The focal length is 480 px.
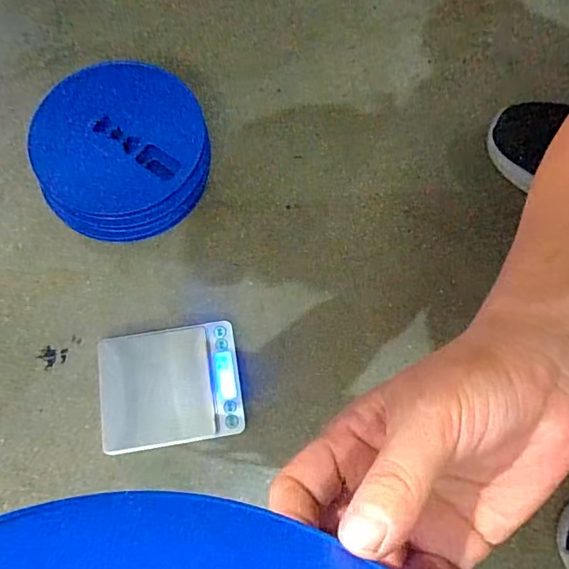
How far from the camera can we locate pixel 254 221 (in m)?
0.50

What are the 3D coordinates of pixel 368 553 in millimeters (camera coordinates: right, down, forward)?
(25, 82, 144)

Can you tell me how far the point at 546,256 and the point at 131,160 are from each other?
397mm

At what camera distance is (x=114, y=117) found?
1.597 ft

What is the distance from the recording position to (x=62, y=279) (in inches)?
18.76

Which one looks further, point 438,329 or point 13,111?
point 13,111

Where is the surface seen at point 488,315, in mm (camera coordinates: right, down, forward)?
(90, 14, 210)

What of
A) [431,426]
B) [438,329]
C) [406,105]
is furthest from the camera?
[406,105]

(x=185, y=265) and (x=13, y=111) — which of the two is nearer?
(x=185, y=265)

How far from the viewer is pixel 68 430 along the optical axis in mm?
436

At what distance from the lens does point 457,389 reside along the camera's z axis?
0.17m

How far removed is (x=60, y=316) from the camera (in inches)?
18.32

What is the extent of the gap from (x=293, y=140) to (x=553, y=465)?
1.405 ft

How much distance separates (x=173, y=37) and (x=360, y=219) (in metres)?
0.31

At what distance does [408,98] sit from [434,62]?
57 mm

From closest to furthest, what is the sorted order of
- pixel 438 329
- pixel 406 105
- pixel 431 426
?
1. pixel 431 426
2. pixel 438 329
3. pixel 406 105

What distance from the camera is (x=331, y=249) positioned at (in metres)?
0.49

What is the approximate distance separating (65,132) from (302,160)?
244 mm

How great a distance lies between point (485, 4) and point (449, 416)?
1.974 ft

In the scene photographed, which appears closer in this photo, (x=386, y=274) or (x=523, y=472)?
(x=523, y=472)

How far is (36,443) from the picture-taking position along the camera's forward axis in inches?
16.97

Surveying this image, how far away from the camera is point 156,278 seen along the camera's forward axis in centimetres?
47.6

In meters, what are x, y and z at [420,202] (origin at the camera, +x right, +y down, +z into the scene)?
(0.146, -0.088, 0.511)
